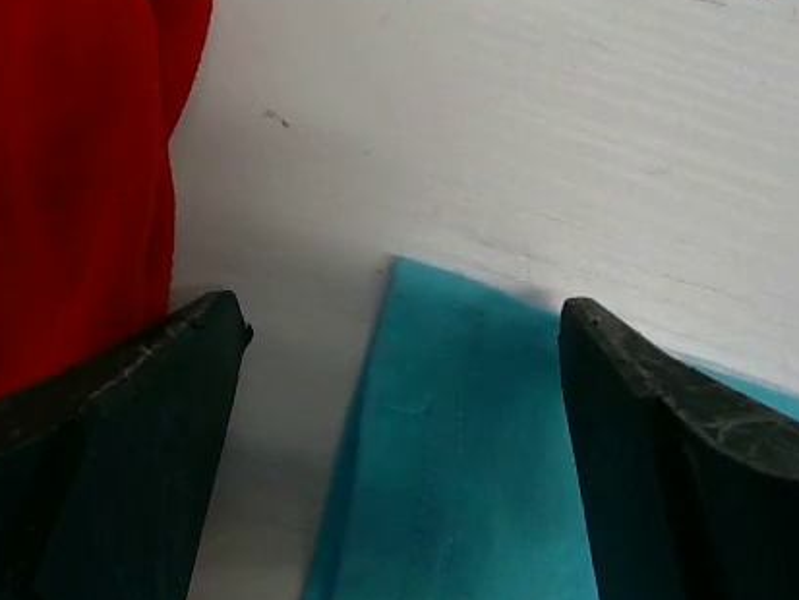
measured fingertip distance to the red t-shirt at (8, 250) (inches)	2.7
